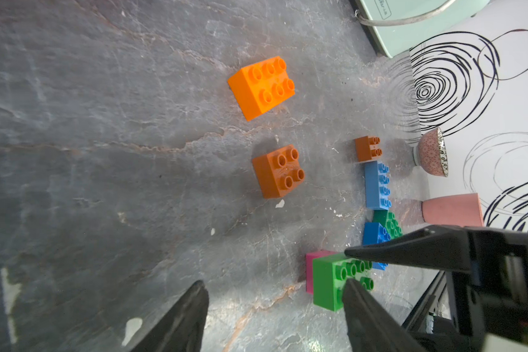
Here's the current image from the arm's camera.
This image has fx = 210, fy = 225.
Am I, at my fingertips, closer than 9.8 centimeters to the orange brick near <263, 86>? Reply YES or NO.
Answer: NO
